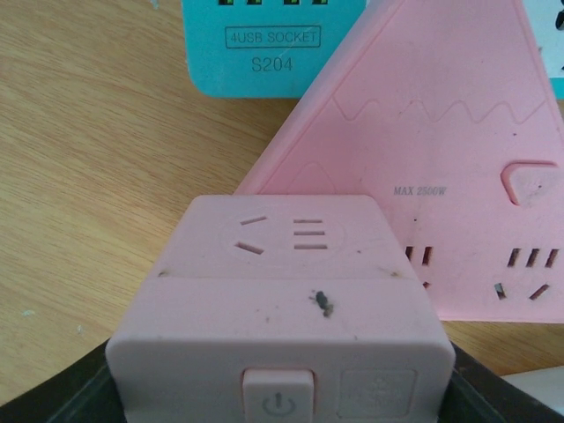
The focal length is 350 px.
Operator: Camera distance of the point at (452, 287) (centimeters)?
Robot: I'd estimate 12.2 cm.
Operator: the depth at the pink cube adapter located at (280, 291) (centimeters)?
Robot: I'd estimate 7.2 cm.
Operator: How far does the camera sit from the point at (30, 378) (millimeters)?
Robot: Maybe 159 mm.
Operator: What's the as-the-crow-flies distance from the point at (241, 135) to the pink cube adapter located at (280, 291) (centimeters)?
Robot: approx 9.8 cm
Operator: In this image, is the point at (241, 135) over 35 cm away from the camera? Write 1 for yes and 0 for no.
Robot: 0
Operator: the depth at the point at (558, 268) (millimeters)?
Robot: 120 mm, roughly.
